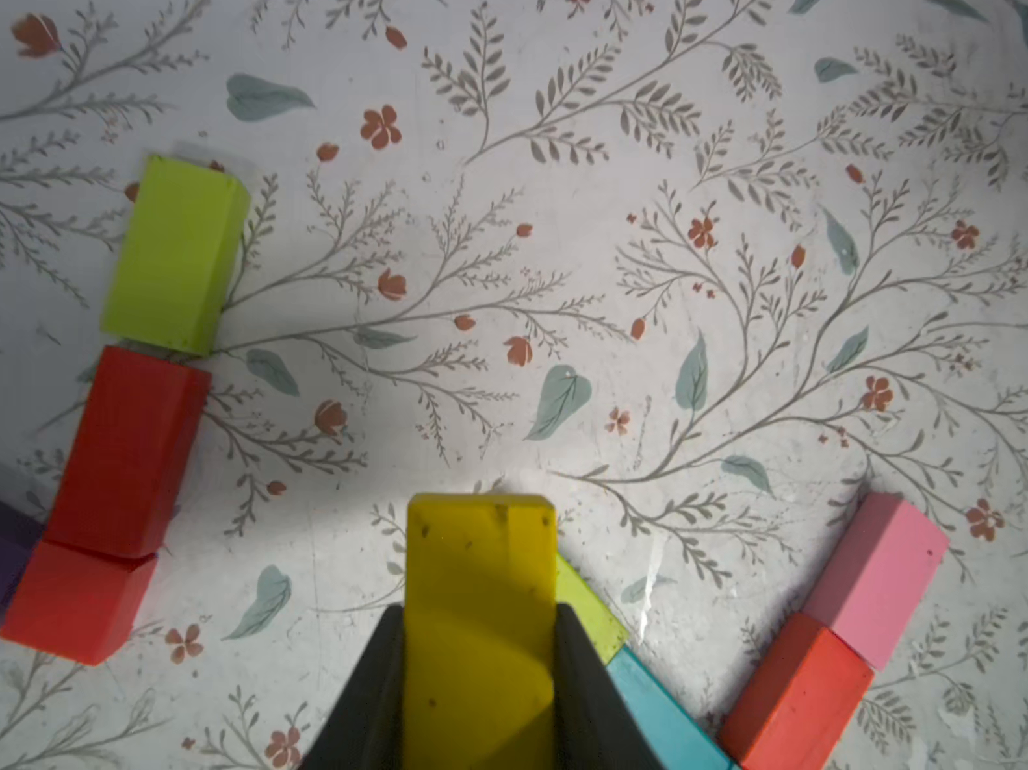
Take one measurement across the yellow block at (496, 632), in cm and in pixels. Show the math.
True span: about 2.7 cm
Edges: (405, 632), (553, 633)
Span in pixels = sqrt((553 - 405)^2 + (633 - 632)^2) = 148 px
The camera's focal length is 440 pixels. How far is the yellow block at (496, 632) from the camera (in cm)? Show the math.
Depth = focal length * true span / span in pixels = 440 * 2.7 / 148 = 8.0 cm
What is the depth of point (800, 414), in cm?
19.2
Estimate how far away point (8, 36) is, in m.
0.158
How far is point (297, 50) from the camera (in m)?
0.173
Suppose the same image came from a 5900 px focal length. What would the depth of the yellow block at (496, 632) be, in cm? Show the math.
Depth = focal length * true span / span in pixels = 5900 * 2.7 / 148 = 107.6 cm
